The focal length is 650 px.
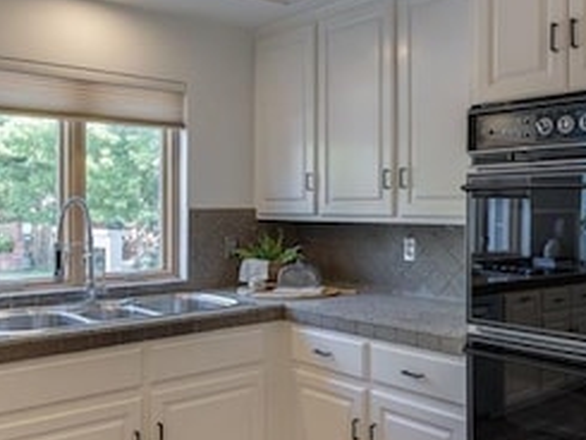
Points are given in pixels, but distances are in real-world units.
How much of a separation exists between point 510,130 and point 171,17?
80.1 inches

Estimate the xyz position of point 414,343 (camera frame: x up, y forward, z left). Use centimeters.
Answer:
(-44, 232, -45)

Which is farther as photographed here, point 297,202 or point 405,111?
point 297,202

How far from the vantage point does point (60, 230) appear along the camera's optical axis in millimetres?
3089

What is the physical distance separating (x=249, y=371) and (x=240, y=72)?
1683 millimetres

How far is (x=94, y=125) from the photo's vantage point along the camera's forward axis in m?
3.21

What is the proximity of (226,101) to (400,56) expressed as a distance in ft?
3.83

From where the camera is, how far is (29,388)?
2.28 meters

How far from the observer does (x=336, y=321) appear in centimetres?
261

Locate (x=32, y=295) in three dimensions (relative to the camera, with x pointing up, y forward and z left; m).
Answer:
(-0.33, 2.95, 1.14)

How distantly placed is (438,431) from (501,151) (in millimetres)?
1004

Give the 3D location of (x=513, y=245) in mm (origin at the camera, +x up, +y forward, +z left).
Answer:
(-78, 2005, -704)

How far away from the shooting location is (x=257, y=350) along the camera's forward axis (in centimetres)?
284

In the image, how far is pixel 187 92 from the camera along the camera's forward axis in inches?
135

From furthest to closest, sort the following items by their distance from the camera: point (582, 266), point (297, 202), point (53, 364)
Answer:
point (297, 202), point (53, 364), point (582, 266)

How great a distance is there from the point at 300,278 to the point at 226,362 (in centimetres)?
68

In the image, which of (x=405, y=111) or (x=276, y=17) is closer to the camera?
(x=405, y=111)

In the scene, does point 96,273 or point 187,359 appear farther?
point 96,273

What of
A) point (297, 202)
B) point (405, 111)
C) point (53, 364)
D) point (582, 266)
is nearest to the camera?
point (582, 266)

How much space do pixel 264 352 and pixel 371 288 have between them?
0.75 meters

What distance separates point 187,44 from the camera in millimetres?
3429

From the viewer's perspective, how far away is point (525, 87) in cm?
200

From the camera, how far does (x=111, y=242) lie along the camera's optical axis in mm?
3296
